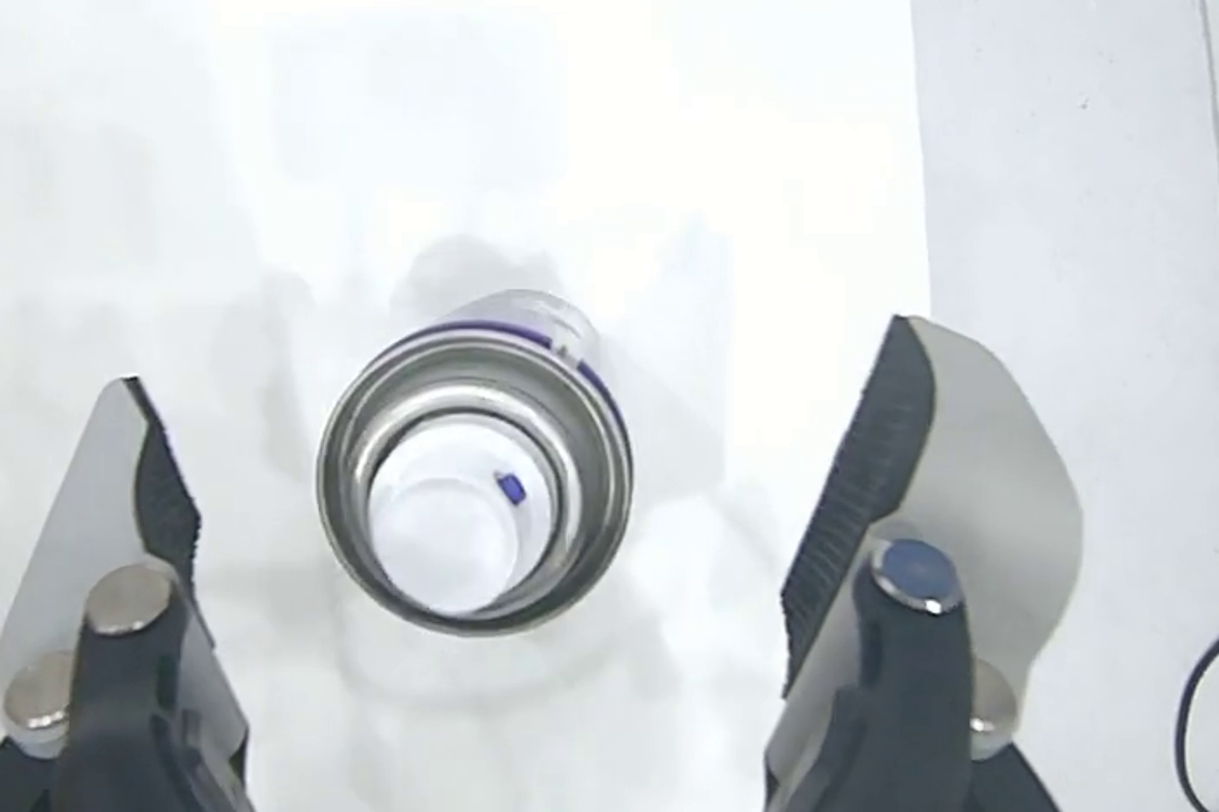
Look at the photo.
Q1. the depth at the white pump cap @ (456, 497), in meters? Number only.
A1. 0.090

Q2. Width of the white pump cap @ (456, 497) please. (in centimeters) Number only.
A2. 2.1

